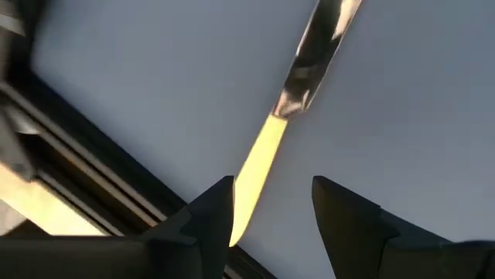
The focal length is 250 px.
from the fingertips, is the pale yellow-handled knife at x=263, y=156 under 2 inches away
Yes
